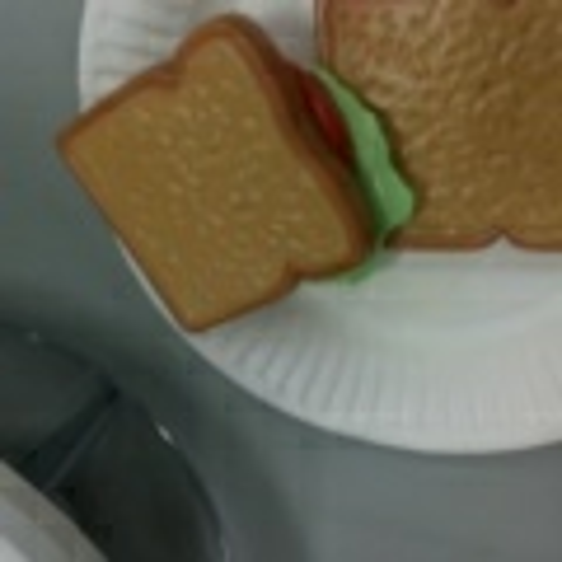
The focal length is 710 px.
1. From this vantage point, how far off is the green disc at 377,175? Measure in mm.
216 mm
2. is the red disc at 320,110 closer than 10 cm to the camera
no
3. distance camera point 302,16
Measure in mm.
226 mm
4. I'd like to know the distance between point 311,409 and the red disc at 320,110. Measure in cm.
11.2 cm
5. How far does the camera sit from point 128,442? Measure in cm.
30.4 cm
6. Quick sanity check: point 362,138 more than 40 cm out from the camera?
no
